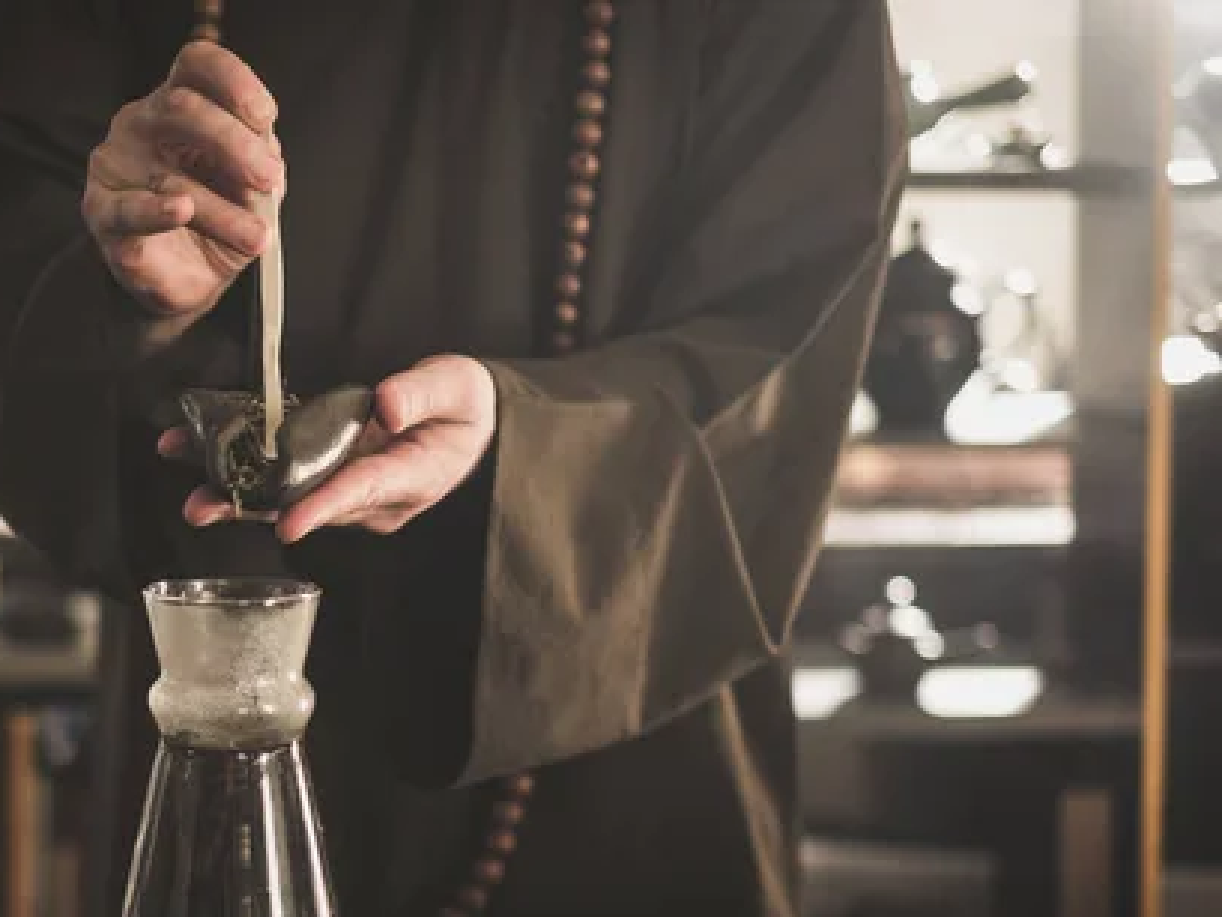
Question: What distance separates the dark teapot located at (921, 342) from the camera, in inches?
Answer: 102.9 in

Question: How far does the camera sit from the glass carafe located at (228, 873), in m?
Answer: 1.644 m

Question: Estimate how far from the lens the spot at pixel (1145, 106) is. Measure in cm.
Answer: 267.0 cm

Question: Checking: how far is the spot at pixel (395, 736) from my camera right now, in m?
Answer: 2.103 m

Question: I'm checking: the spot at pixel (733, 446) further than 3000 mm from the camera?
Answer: no

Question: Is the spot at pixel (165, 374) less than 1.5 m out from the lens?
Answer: no

